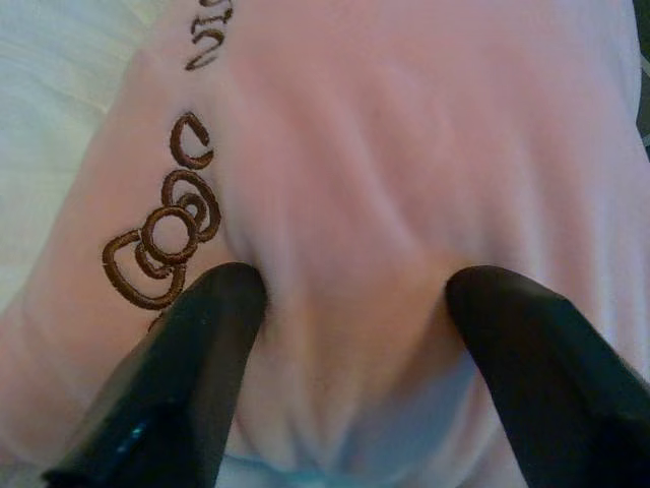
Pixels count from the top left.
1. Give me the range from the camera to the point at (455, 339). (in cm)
9.8cm.
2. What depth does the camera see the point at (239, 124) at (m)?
0.108m.
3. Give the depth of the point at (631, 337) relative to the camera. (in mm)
105mm.
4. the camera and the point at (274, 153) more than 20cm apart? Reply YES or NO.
NO.
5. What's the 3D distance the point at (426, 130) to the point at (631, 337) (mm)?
74mm.
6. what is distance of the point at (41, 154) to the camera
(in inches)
6.1in.
